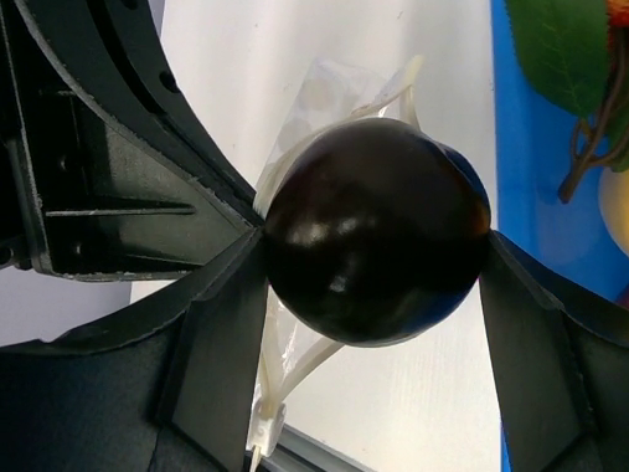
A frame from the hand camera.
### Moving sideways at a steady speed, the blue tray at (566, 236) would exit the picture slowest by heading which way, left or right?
Left.

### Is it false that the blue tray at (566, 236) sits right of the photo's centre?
No.

